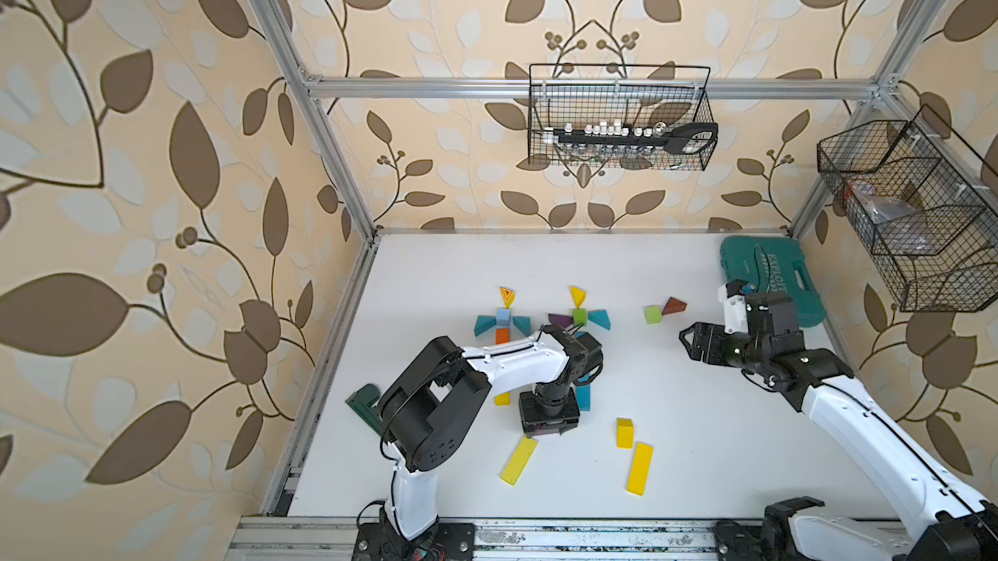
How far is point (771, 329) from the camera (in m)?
0.631
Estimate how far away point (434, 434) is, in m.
0.492
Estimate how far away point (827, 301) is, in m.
1.142
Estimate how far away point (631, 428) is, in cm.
87.5
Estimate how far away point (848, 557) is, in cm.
54.5
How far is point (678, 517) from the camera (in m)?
0.795
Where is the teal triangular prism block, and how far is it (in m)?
(482, 323), 1.007 m
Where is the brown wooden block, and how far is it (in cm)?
(673, 305), 104.9 cm
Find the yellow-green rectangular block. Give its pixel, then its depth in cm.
(511, 472), 83.3 cm
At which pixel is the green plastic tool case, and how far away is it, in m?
(766, 264), 1.092 m
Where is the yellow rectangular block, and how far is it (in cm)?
(640, 465), 84.8 cm
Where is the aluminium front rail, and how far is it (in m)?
(677, 542), 0.764 m
